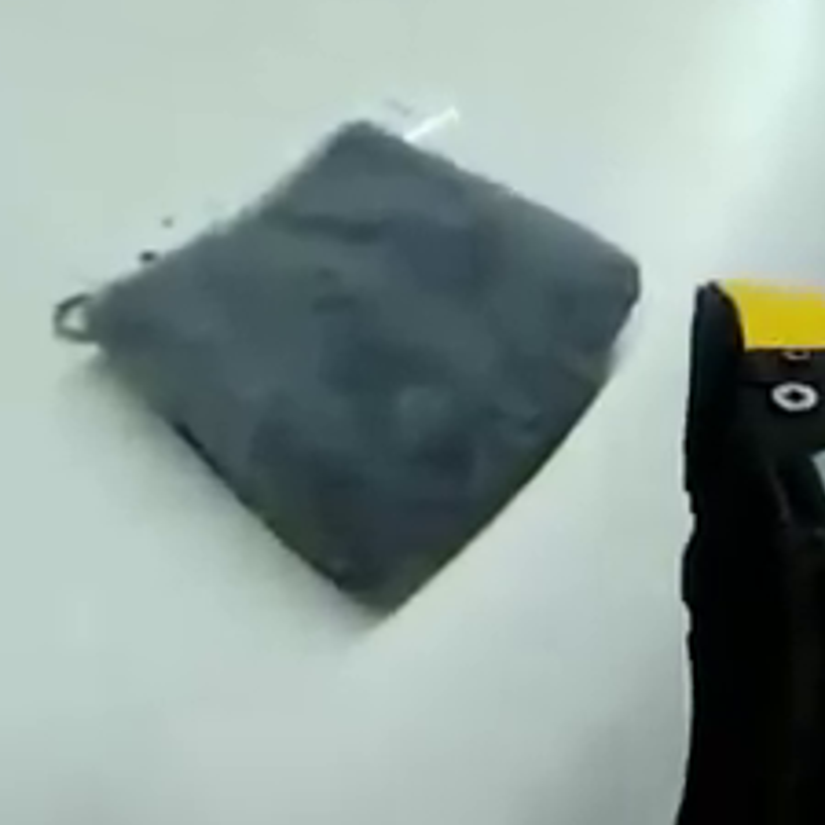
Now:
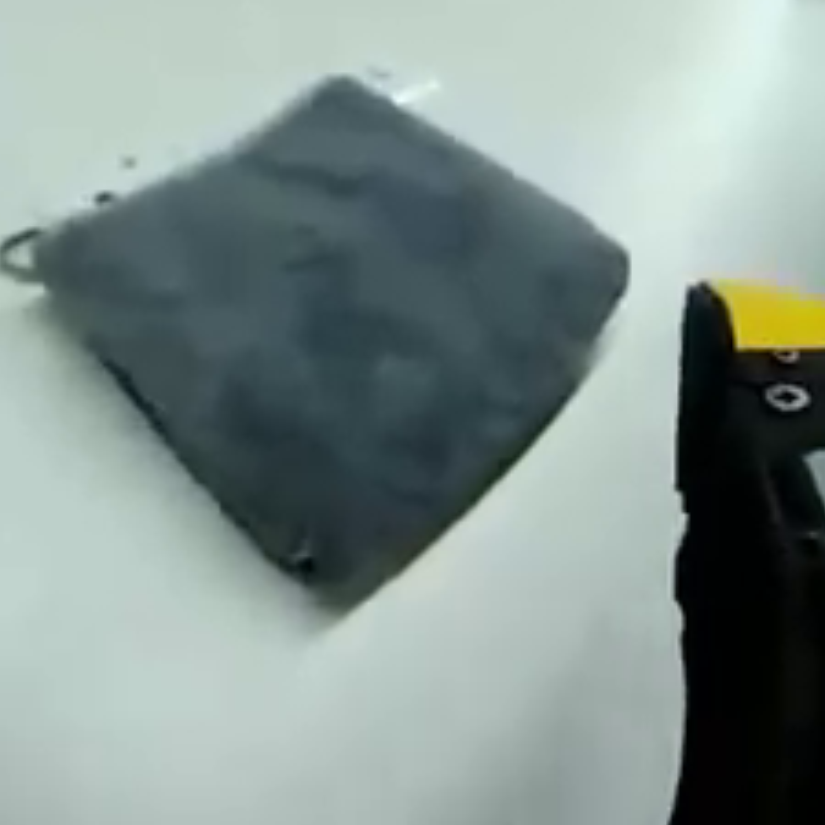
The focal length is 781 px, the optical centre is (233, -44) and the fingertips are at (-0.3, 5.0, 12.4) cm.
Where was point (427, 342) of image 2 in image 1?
[442, 370]
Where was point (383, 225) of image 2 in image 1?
[399, 267]
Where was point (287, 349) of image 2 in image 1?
[315, 386]
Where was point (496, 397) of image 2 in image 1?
[512, 413]
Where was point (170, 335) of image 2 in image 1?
[211, 381]
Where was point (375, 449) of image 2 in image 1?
[402, 466]
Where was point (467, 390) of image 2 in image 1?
[482, 409]
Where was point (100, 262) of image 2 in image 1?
[142, 320]
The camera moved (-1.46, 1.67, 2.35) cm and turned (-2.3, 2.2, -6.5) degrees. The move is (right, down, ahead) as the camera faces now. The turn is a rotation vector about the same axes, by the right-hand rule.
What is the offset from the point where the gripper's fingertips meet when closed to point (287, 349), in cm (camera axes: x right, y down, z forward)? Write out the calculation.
Same point in image 1: (315, 386)
Lens distortion: noticeable, but triangulation still works here
With the camera's turn undone = (315, 386) rotated by (2.3, -2.2, 6.5) degrees = (237, 350)
Shift in x = 237 - 287 = -50 px
Pixels from centre = 237 - 233 = 4 px
Depth = (focal length * move right - pixels from centre * move ahead) / shift = (781 * (-1.46) - 4 * 2.35) / (-50) = (-1140.26 - 9.4) / (-50) = -1149.66 / (-50) = 23.0 cm
Right of the camera: about 1.7 cm
Down from the camera: about 12.7 cm
Offset = (right, down, depth) - fingertips = (1.7, 12.7, 23.0) - (-0.3, 5.0, 12.4) = (2.0, 7.7, 10.6) cm
Between the fingers? no
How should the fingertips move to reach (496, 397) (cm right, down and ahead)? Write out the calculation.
Same point in image 1: (512, 413)
Lens distortion: noticeable, but triangulation still works here
With the camera's turn undone = (512, 413) rotated by (2.3, -2.2, 6.5) degrees = (423, 393)
Shift in x = 423 - 496 = -73 px
Pixels from centre = 423 - 233 = 190 px
Depth = (focal length * move right - pixels from centre * move ahead) / shift = (781 * (-1.46) - 190 * 2.35) / (-73) = (-1140.26 - 446.5) / (-73) = -1586.76 / (-73) = 21.7 cm
Right of the camera: about 8.7 cm
Down from the camera: about 14.5 cm
Offset = (right, down, depth) - fingertips = (8.7, 14.5, 21.7) - (-0.3, 5.0, 12.4) = (9.0, 9.5, 9.3) cm
Between the fingers? no
